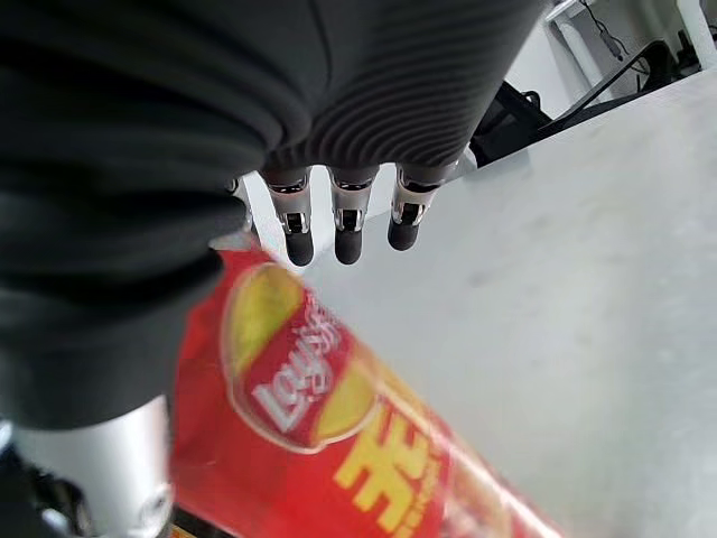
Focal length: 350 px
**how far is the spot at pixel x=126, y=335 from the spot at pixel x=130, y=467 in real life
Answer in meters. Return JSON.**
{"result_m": 0.028}

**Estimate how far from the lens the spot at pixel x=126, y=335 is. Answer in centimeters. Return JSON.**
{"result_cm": 5.3}

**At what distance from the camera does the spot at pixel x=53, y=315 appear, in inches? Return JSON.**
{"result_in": 1.9}

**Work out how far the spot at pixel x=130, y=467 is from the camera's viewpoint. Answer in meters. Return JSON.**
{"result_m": 0.064}

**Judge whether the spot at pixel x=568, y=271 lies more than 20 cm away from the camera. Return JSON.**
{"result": true}

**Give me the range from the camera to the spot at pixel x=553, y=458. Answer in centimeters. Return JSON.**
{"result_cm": 22.5}

